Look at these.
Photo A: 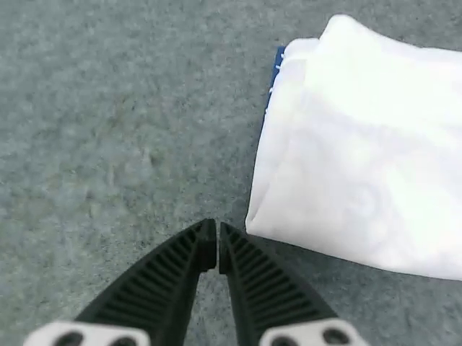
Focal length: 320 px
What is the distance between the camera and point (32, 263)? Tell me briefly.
The range from the camera to point (32, 263) is 21.3 cm.

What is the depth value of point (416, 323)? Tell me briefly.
Measured from the camera, point (416, 323) is 19.7 cm away.

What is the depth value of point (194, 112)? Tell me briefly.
The camera is separated from point (194, 112) by 26.2 cm.

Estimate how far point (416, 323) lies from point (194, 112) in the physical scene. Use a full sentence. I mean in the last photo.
The direct distance between point (194, 112) and point (416, 323) works out to 21.0 cm.

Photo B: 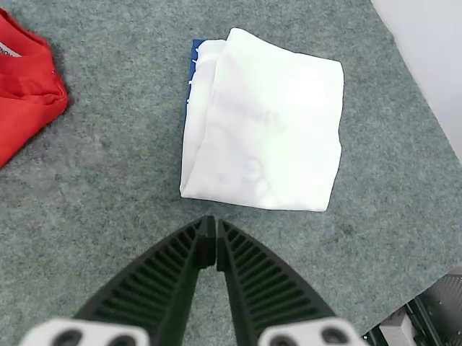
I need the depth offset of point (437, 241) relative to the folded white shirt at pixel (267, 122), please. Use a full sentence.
Compared with the folded white shirt at pixel (267, 122), point (437, 241) is farther from the lens by 7.1 cm.

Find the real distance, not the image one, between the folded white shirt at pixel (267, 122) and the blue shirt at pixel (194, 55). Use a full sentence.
From the folded white shirt at pixel (267, 122) to the blue shirt at pixel (194, 55) it is 11.3 cm.

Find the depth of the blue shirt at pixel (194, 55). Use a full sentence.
The photo places the blue shirt at pixel (194, 55) at a depth of 34.4 cm.

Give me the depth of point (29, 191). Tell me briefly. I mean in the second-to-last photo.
In camera coordinates, point (29, 191) has a depth of 23.5 cm.

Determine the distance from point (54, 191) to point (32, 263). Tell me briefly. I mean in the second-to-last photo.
From point (54, 191) to point (32, 263) it is 5.0 cm.

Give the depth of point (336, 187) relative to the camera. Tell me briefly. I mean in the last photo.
Point (336, 187) lies at roughly 36.5 cm from the camera.

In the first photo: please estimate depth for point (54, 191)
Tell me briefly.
The depth at point (54, 191) is 23.4 cm.

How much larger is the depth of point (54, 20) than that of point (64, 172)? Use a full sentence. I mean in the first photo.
The depth of point (54, 20) exceeds that of point (64, 172) by 6.6 cm.

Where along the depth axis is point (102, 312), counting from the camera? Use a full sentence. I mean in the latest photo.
From where the picture was taken, point (102, 312) is about 8.4 cm away.

